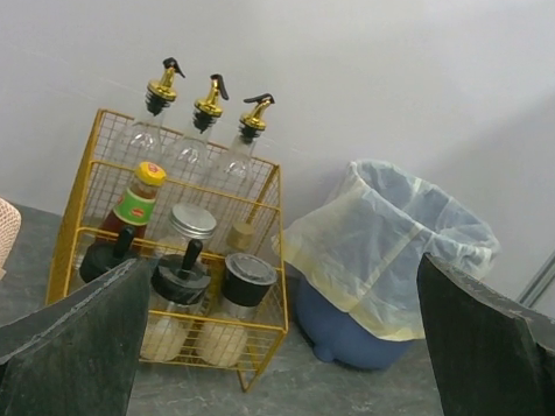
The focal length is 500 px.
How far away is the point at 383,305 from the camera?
69.5 cm

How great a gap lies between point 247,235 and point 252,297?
0.264 feet

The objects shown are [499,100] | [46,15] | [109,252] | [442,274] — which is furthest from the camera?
[499,100]

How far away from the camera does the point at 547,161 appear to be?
0.955 meters

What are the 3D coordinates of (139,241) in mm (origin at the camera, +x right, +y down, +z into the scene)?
(-153, 38, 563)

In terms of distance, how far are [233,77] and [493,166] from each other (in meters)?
0.520

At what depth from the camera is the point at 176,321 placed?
0.555 m

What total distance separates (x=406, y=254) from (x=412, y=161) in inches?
11.39

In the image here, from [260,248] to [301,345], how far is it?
0.190 m

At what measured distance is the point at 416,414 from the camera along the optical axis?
2.512 ft

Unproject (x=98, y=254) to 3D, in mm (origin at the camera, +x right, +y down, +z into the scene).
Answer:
(-182, 48, 516)

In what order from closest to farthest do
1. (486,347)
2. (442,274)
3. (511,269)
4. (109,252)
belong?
(486,347)
(442,274)
(109,252)
(511,269)

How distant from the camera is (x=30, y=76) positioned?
711 mm

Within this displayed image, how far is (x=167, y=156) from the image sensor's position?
0.632 meters

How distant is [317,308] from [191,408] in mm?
255

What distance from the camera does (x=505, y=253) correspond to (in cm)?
105.4

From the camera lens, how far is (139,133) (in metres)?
0.620

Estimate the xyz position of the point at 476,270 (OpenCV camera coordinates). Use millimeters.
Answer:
(270, 85, 673)

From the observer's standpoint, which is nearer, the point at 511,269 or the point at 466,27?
the point at 466,27

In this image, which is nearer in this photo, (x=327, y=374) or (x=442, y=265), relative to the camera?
(x=442, y=265)

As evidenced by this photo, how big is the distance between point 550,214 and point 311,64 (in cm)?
61.8

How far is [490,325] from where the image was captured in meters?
0.096

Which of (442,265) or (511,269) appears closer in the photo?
(442,265)
